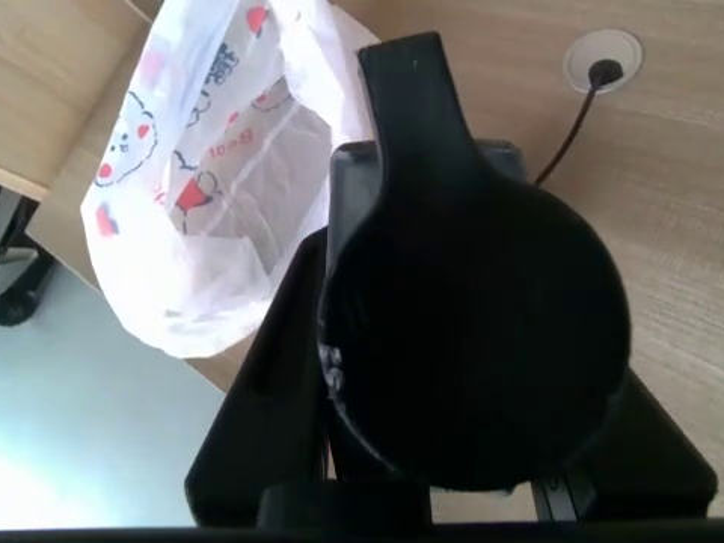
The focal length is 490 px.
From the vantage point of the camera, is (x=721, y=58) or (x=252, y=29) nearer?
(x=721, y=58)

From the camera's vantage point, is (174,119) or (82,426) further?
(82,426)

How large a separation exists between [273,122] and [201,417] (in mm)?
1032

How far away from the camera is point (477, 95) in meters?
0.44

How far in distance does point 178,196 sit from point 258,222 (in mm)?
106

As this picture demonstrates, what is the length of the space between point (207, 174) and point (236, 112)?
0.257 feet

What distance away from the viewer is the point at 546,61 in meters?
0.42

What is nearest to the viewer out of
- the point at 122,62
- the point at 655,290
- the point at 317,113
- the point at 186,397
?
the point at 655,290

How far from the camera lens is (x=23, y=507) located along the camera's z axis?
1.46 m

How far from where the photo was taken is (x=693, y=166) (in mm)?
349

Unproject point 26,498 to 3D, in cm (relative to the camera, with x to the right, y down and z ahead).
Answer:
(-99.8, 67.7, 146.6)

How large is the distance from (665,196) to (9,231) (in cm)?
180.3

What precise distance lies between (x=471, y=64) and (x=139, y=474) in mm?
1359

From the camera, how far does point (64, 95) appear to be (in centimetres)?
65.5

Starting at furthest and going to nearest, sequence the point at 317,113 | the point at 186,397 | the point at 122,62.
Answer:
the point at 186,397 > the point at 122,62 > the point at 317,113

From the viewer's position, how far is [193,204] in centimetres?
52.6

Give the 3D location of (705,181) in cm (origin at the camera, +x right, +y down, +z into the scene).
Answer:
(24.4, -6.4, 34.2)

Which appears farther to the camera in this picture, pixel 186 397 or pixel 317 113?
pixel 186 397

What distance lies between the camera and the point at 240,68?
459mm

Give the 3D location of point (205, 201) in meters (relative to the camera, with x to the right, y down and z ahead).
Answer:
(-0.165, -0.074, 0.525)

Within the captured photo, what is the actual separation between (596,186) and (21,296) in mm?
1865

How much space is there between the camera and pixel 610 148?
14.86 inches

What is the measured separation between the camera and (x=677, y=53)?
1.236ft
